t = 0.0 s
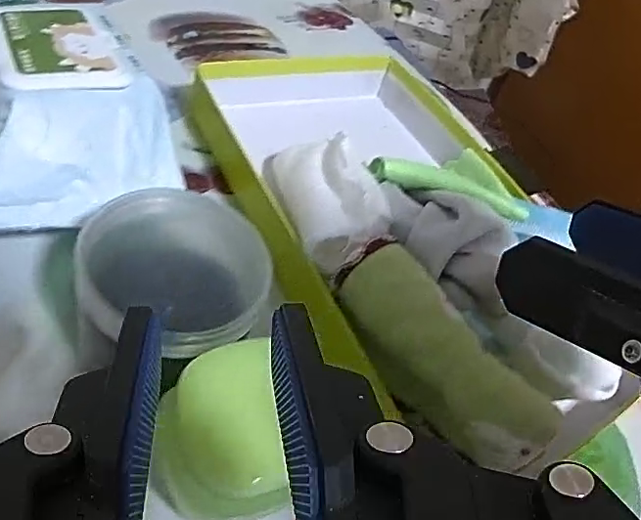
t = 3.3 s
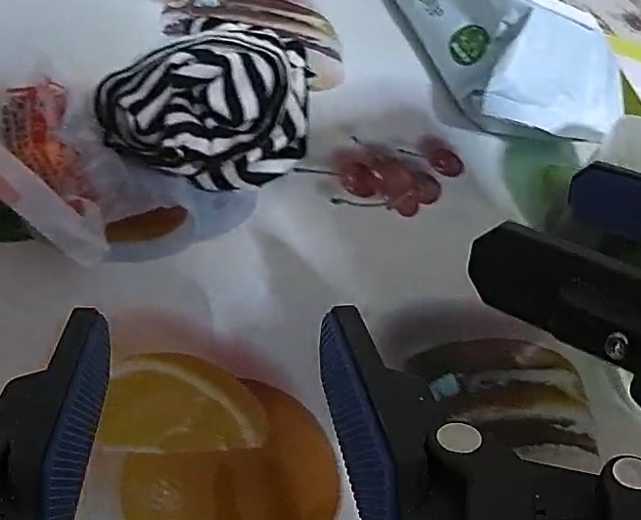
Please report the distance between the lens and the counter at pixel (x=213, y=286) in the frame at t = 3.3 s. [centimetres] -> Roughly 20.0 cm.
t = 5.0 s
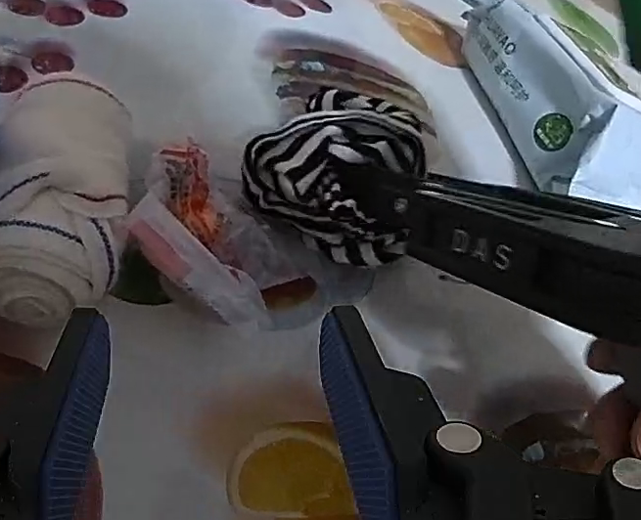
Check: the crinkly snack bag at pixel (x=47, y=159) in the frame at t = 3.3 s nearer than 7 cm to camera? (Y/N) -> N.
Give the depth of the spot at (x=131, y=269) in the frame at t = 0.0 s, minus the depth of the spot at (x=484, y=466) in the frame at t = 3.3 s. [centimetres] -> 12.3 cm.
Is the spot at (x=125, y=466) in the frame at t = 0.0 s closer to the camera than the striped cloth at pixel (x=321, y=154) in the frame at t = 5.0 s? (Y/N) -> Y.
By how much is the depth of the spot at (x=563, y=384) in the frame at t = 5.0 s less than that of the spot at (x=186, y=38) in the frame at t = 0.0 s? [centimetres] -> 17.5 cm.
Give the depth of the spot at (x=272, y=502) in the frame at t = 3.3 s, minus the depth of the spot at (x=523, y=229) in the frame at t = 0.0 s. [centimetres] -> -13.4 cm.
